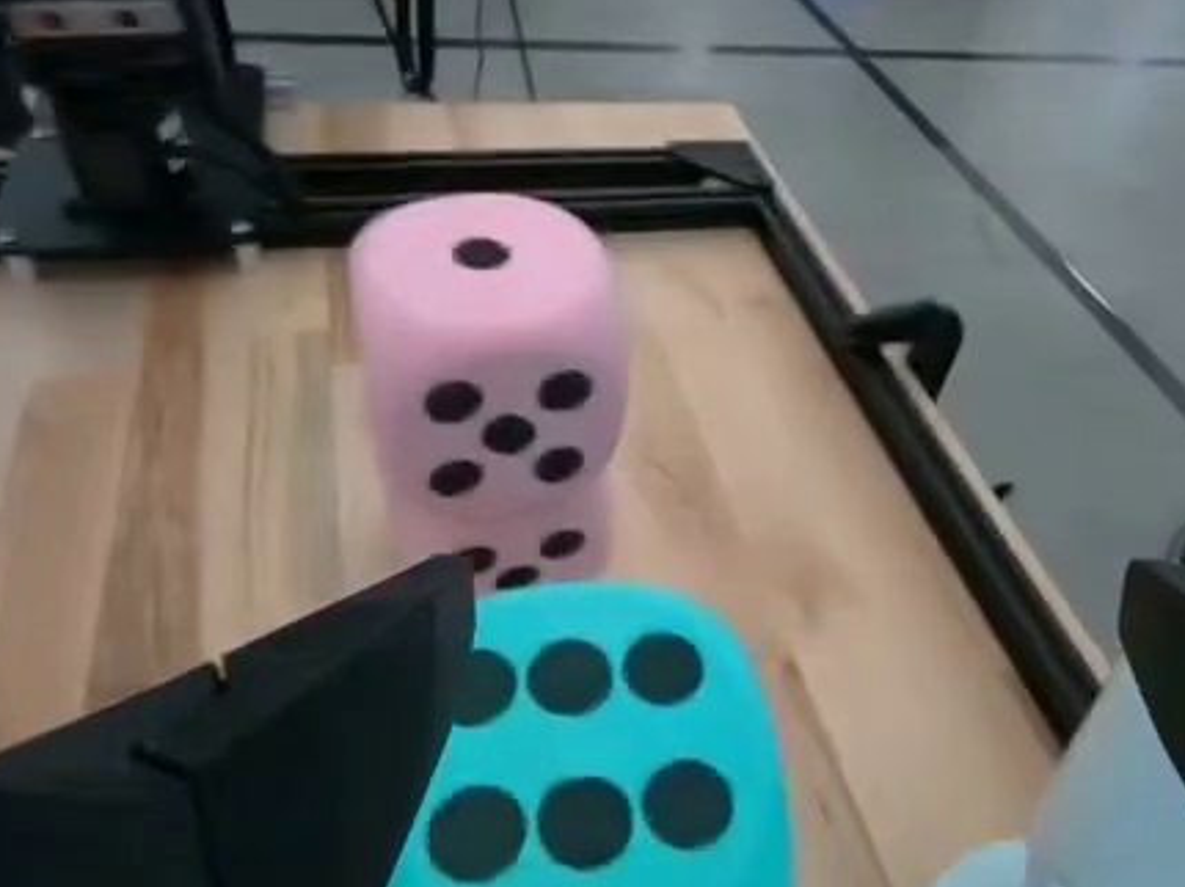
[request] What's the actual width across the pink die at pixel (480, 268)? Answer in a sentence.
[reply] Side to side, the width of the pink die at pixel (480, 268) is about 3.0 in.
